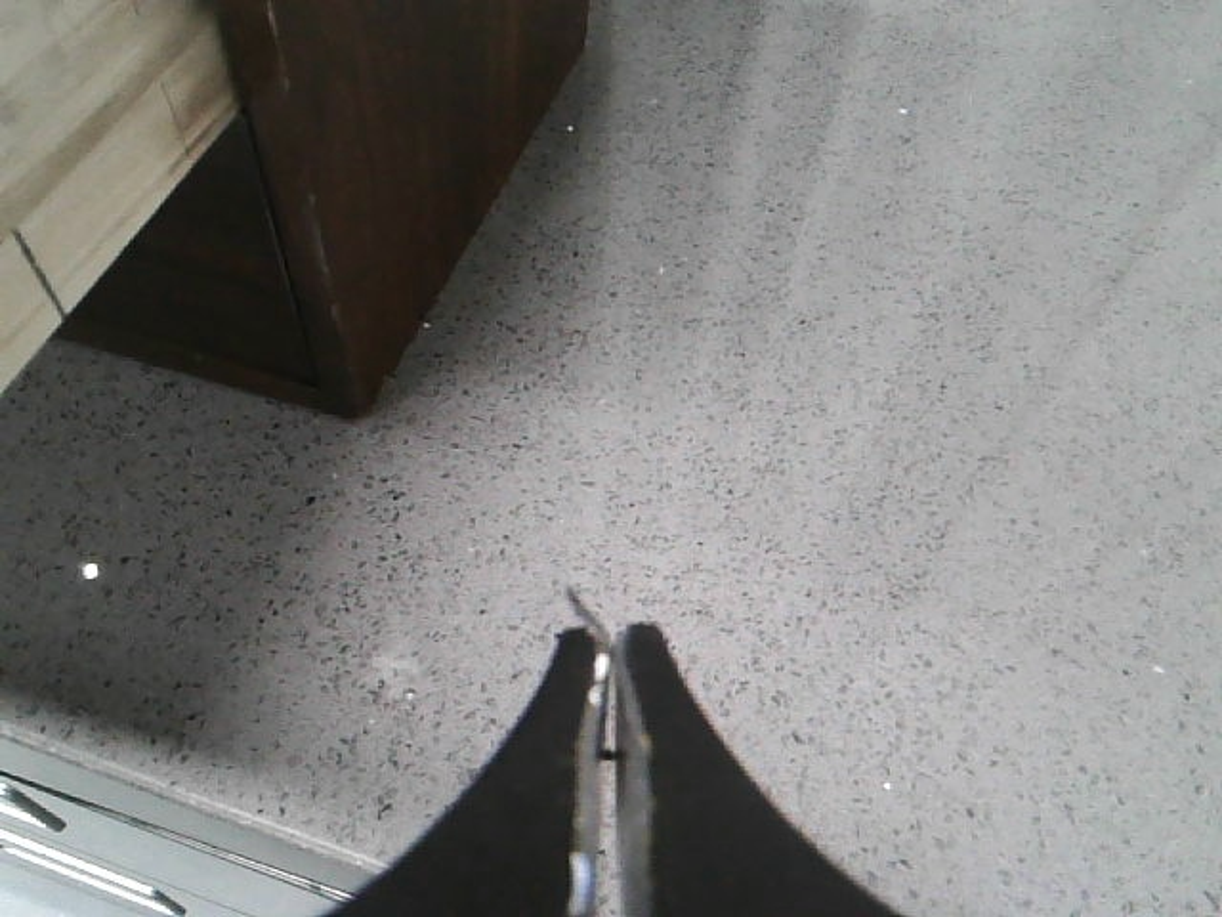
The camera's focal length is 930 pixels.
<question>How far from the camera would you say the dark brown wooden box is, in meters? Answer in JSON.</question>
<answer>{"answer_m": 0.258}</answer>
